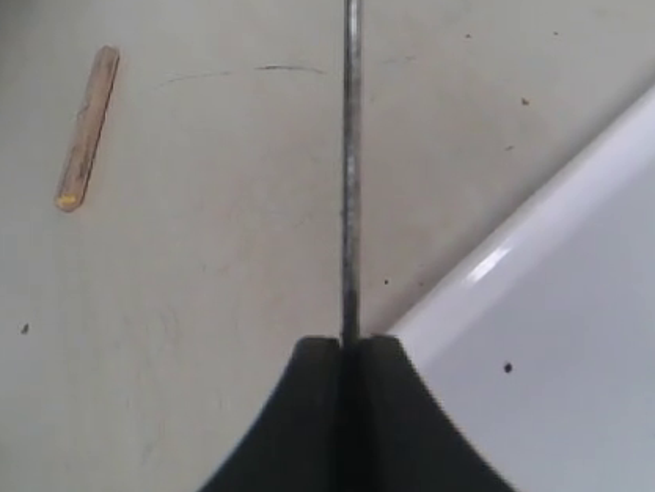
> Is pixel (296, 239) at a shallower depth than pixel (324, 417)? True or false?
False
> What's the range from the camera to pixel (539, 398)? No need to be exact.
10 in
> Please report the distance between the lens and pixel (497, 113). No need to be exact.
13 in
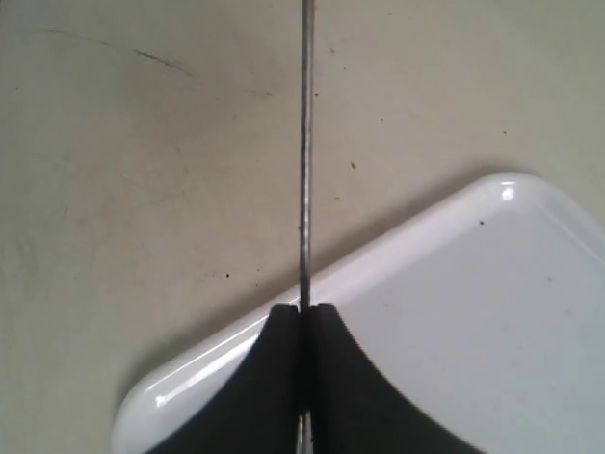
> Is pixel (202, 112) at a shallower depth than pixel (474, 225)? True or false?
False
> What's the range from the camera to pixel (84, 268)? No need to be exact.
11 in
> Please report the distance between the lens and pixel (154, 164). No need to be exact.
12 in
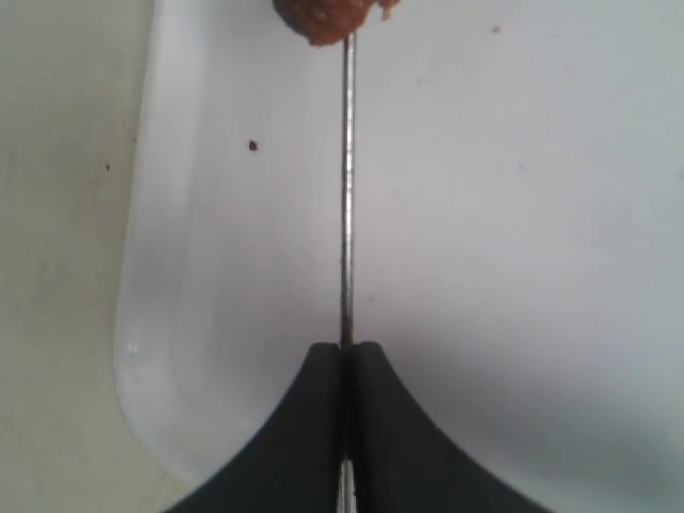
> Is pixel (109, 354) at a shallower depth than pixel (142, 162)? True or false?
False
> What's the range from the camera to pixel (449, 113)? No need to be exact.
5 in
> Please report the distance between the lens and pixel (146, 275). No need to be exact.
7 in
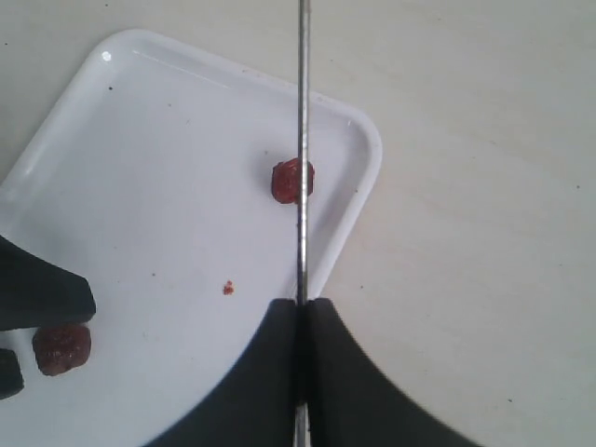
> Is pixel (255, 405) at a shallower depth than pixel (172, 256)? True or false?
True
> What's the range from the camera to pixel (87, 106)? No need to be exact.
11 in
> Please report the distance between the lens and pixel (100, 24). No need to be exact.
12 in
